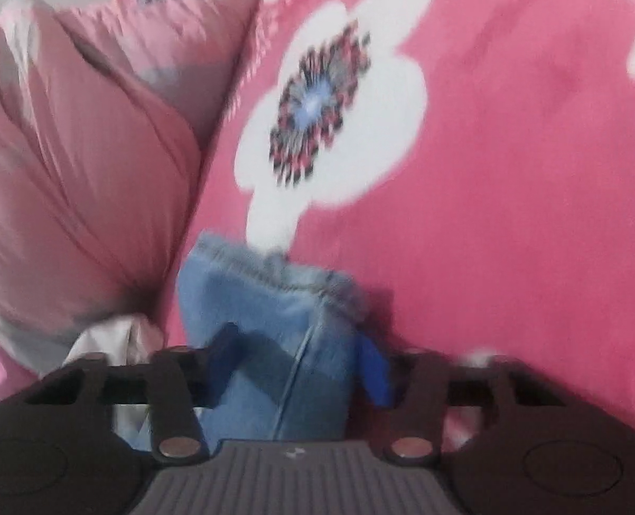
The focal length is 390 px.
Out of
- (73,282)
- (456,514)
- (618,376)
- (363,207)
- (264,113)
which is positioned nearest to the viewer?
(456,514)

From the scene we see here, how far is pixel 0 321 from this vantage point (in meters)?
0.35

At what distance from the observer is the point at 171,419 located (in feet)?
0.21

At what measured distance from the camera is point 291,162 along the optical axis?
0.26 meters

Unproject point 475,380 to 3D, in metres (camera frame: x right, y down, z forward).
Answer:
(0.036, 0.028, 0.081)

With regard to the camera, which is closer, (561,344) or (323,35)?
(561,344)

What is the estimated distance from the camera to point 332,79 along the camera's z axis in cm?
23.8

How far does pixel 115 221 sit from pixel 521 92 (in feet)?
1.35

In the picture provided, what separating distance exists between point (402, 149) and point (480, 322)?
85 mm

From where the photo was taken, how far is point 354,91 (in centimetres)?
21.1

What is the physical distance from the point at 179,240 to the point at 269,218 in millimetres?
237

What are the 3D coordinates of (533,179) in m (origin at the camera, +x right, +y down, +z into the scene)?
(0.067, -0.024, 0.108)

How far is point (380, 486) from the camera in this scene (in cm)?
5.1

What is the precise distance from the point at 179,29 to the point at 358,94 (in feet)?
1.03

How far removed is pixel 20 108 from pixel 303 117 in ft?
1.05

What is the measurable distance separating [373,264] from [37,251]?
0.37 meters

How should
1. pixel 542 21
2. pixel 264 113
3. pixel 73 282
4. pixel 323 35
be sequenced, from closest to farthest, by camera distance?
pixel 542 21 < pixel 323 35 < pixel 264 113 < pixel 73 282

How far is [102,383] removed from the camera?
74 millimetres

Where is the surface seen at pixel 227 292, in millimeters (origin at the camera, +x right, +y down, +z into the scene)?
(-35, 13, 150)

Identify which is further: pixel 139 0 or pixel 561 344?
pixel 139 0

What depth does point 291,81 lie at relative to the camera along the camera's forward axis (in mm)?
298

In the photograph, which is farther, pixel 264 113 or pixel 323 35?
pixel 264 113

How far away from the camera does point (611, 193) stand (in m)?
0.08
